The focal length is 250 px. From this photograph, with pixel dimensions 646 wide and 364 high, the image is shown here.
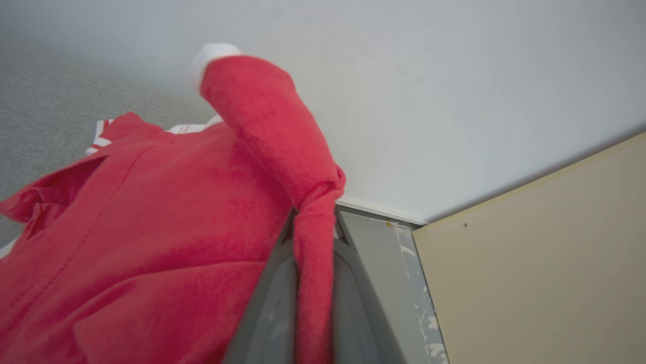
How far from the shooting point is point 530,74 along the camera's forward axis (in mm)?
401

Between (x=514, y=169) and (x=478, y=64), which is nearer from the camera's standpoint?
(x=478, y=64)

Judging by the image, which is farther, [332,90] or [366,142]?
[366,142]

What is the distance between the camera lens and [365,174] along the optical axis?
588 millimetres

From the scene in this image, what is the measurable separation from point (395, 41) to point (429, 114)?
16.1cm

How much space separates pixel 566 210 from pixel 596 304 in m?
0.20

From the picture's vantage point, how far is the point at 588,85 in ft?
1.38

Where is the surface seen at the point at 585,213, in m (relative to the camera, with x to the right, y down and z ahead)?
(0.544, 0.026, 0.490)

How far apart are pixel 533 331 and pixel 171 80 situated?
2.660 feet

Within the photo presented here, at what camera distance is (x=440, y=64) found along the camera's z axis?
1.241 ft

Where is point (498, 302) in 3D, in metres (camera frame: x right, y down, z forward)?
(0.415, 0.239, 0.574)

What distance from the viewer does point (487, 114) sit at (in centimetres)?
46.7

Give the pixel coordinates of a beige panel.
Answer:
[545,263]

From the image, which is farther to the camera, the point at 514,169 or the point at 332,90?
the point at 514,169

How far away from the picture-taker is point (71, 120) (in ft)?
0.62

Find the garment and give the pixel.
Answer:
[151,227]

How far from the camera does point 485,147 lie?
544 mm

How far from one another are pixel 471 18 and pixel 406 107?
0.488 feet

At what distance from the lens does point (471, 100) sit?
1.438 feet
